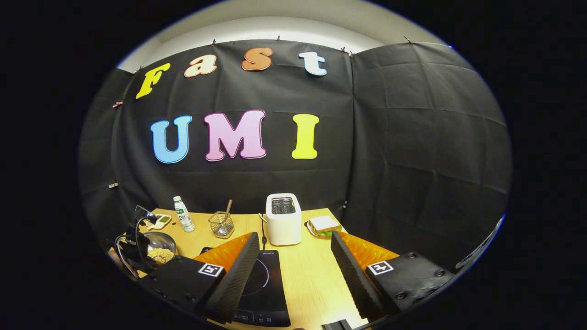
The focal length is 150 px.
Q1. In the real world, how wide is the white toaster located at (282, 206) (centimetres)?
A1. 11.4 cm

